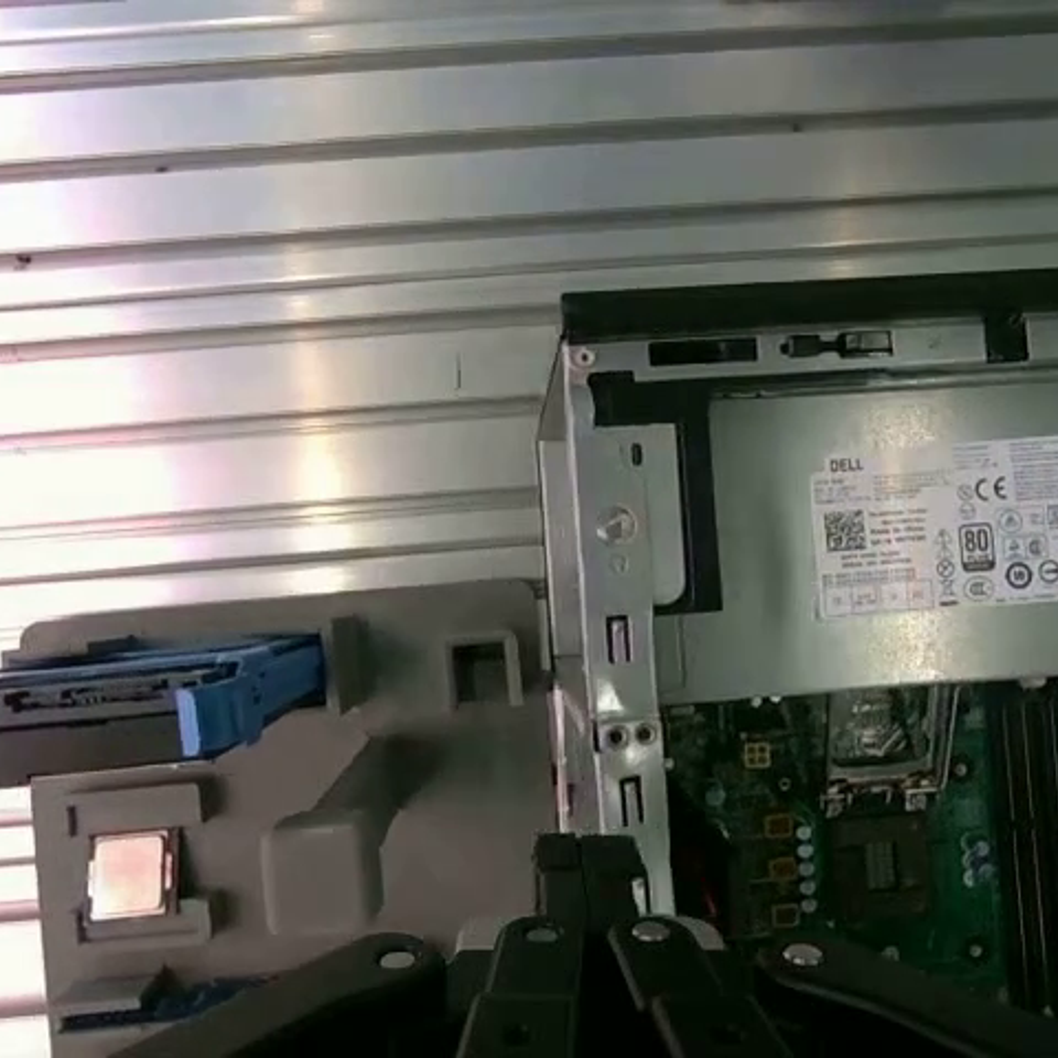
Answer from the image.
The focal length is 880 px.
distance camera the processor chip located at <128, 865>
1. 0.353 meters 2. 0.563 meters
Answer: 1
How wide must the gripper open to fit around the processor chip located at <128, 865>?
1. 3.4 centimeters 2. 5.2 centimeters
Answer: 1
